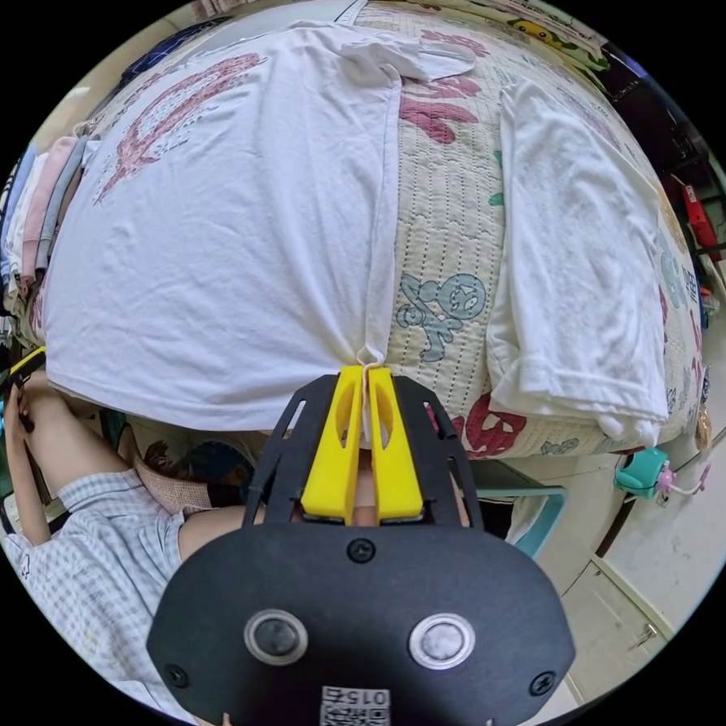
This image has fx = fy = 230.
Q1. What's the depth of pixel (525, 338) in this frame? Report lengths in centimetres.
A1. Pixel (525, 338) lies at roughly 14.6 centimetres from the camera.

Q2. distance from pixel (261, 311) to pixel (393, 308)? Report lengths in centimetres.
A2. As the crow flies, pixel (261, 311) to pixel (393, 308) is 11.3 centimetres.

Q3. What distance is pixel (261, 311) from the camera at? Report lengths in centimetres.
A3. Looking through the camera, pixel (261, 311) is about 18.2 centimetres away.

Q4. how far apart pixel (483, 213) and pixel (159, 323)
Report lengths in centimetres.
A4. A straight line from pixel (483, 213) to pixel (159, 323) would be 34.0 centimetres long.

Q5. Compute the depth of pixel (173, 299) in camera coordinates. Report lengths in centimetres.
A5. Seen from the camera, pixel (173, 299) lies at a depth of 17.3 centimetres.

